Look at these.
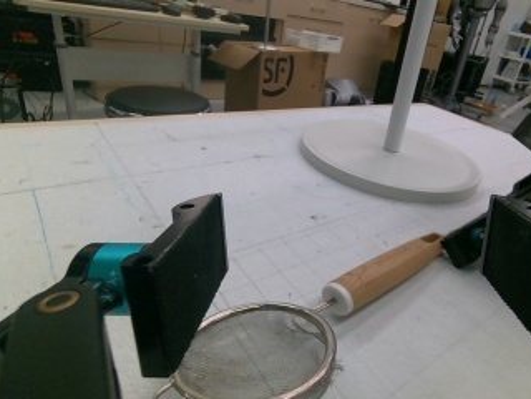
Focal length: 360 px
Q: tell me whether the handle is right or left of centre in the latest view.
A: right
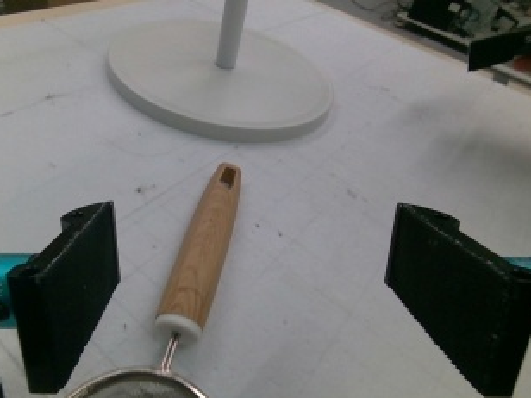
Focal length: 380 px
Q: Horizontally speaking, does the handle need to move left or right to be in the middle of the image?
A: right
